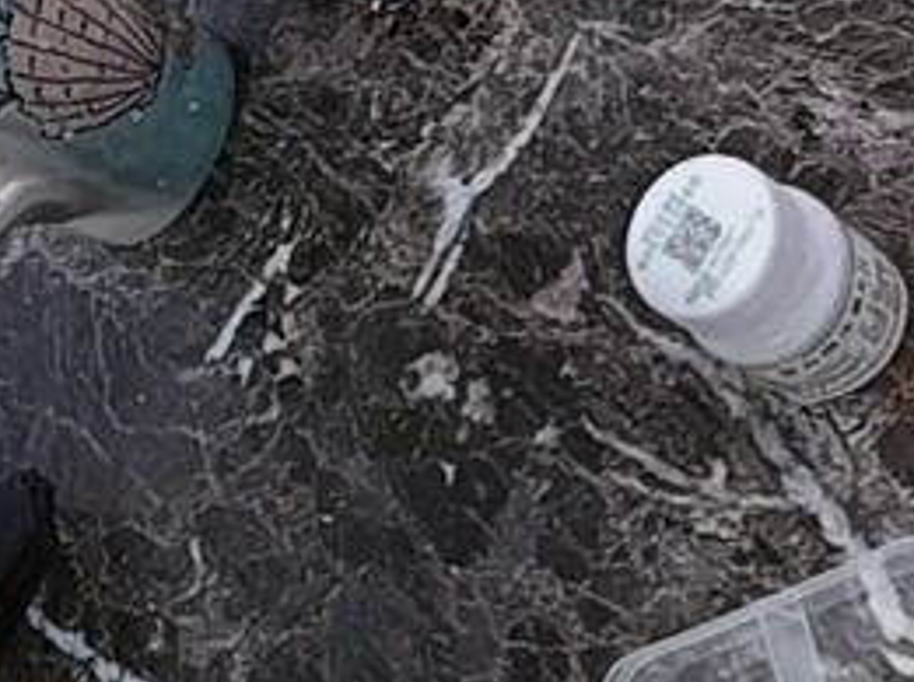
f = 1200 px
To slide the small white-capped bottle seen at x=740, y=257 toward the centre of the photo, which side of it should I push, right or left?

right

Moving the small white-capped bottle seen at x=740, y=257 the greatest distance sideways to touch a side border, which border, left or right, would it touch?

left

